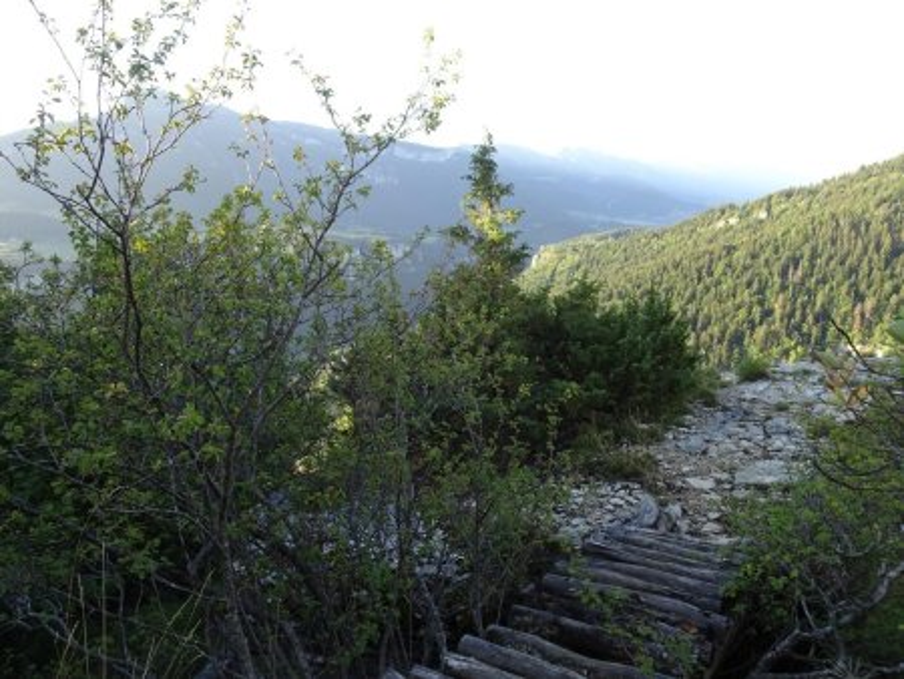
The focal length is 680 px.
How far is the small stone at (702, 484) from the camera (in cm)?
877.3
